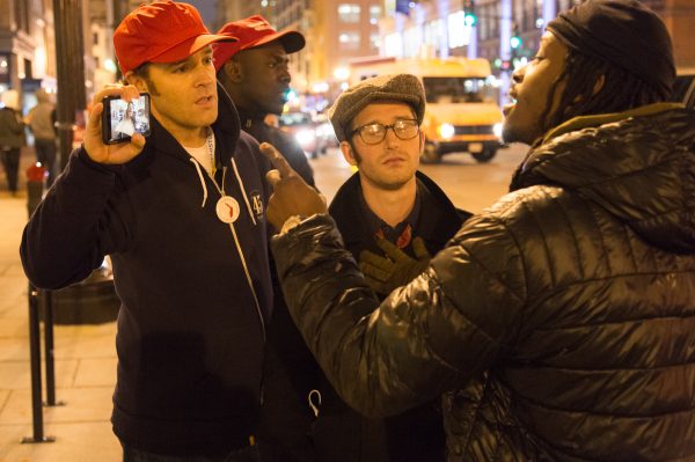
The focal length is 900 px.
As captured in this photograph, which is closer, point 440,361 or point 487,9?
point 440,361

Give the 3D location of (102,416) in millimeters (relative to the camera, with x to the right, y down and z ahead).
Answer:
(-1532, 1159, 5621)

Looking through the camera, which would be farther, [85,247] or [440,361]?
[85,247]

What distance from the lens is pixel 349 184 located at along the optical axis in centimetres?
287

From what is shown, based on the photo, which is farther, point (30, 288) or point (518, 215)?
point (30, 288)

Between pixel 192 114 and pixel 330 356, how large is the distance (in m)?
1.24

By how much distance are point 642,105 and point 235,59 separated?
3.28 meters

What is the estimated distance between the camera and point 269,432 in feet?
8.45

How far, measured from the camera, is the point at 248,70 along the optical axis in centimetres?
477

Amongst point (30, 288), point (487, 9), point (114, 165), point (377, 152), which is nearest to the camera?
point (114, 165)

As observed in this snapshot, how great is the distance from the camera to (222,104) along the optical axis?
2893 mm

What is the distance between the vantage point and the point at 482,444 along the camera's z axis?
5.82 feet

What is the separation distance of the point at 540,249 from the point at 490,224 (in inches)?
3.9

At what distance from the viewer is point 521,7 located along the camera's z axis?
57562 millimetres

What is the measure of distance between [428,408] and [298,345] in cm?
41

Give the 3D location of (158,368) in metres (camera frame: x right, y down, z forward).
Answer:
(-0.53, 0.38, 2.50)

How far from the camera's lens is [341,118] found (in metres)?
2.87

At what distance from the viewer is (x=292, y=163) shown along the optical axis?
4.97m

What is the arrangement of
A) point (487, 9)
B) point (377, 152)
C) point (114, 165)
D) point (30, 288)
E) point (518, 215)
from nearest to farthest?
point (518, 215) → point (114, 165) → point (377, 152) → point (30, 288) → point (487, 9)

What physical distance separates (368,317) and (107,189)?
0.93 metres

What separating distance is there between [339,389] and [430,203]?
4.07ft

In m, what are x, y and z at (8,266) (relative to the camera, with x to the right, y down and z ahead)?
(-4.03, 0.43, 10.69)

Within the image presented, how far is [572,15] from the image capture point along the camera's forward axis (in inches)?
70.5
